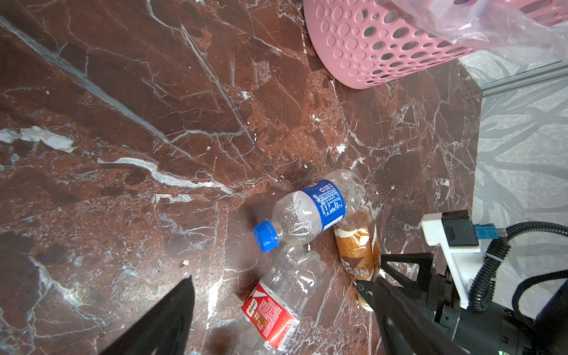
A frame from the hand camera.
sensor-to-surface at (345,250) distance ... 11.1 inches
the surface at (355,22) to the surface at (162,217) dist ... 11.6 inches
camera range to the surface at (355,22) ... 9.1 inches
